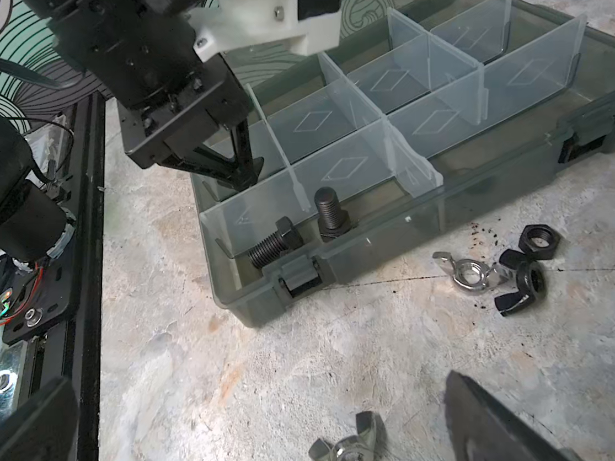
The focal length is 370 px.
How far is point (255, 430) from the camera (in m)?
0.22
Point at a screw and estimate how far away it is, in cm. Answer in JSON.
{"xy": [286, 235], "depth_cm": 26.8}
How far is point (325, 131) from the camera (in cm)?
33.0
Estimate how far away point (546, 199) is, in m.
0.24
